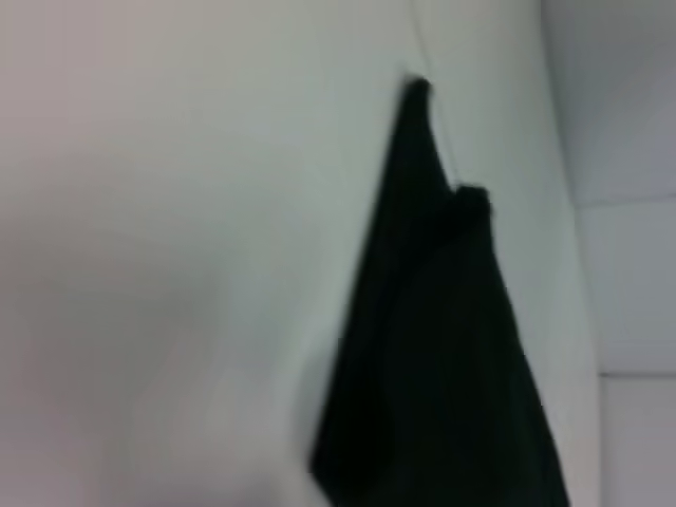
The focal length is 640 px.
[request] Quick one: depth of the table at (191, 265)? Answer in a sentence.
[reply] Judging by eye, the table at (191, 265) is 161 millimeters from the camera.
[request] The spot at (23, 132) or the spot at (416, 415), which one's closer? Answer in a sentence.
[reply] The nearer to the camera, of the spot at (416, 415) and the spot at (23, 132), is the spot at (23, 132).
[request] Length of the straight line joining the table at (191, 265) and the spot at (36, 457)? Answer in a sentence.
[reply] The straight-line distance between the table at (191, 265) and the spot at (36, 457) is 59 millimeters.
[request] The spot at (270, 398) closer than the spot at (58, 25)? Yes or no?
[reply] no
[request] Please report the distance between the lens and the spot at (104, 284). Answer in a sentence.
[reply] Judging by eye, the spot at (104, 284) is 134 millimeters from the camera.
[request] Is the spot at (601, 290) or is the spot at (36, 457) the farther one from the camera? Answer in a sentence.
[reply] When the spot at (601, 290) and the spot at (36, 457) are compared by camera distance, the farther is the spot at (601, 290).
